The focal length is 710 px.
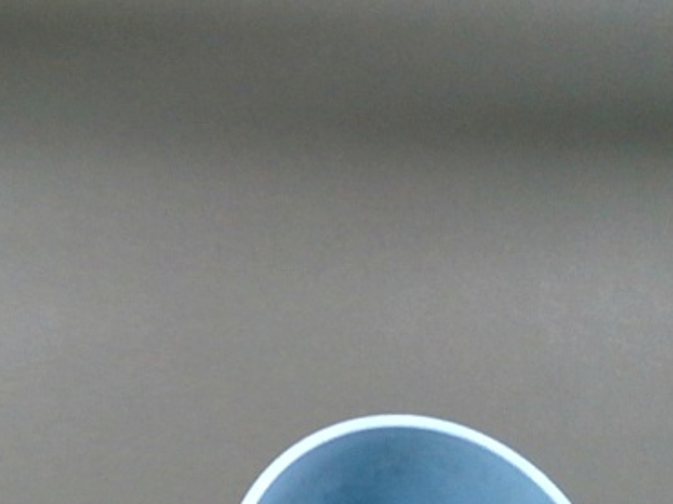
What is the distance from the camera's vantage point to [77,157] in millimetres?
415

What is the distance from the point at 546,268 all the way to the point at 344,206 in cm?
13.1

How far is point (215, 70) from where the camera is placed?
44.7 cm

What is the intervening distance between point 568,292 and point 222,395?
8.70 inches

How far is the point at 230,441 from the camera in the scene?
15.10 inches

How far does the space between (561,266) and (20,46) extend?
0.36 m

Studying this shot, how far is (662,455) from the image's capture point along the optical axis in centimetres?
42.5

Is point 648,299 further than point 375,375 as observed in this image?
Yes

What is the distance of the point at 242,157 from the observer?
433 mm

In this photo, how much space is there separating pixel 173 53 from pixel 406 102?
5.85 inches

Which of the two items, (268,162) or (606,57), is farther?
(606,57)

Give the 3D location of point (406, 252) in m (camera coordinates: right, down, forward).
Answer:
(0.042, 0.001, 0.434)

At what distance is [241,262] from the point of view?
1.357 ft

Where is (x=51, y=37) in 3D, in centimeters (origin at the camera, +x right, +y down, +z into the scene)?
(-17.4, -13.1, 43.4)

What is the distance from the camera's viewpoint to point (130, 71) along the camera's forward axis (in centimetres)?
43.6

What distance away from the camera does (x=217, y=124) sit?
0.44 metres

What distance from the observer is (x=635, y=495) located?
16.33 inches

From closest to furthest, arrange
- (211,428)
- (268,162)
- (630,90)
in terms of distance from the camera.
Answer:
(211,428)
(268,162)
(630,90)

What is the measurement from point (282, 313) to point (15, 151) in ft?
0.60

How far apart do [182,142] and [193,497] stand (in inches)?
8.21

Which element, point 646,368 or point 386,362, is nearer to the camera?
point 386,362

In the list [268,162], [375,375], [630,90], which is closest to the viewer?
[375,375]

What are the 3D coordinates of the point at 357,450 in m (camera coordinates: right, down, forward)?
(0.005, 0.047, 0.165)
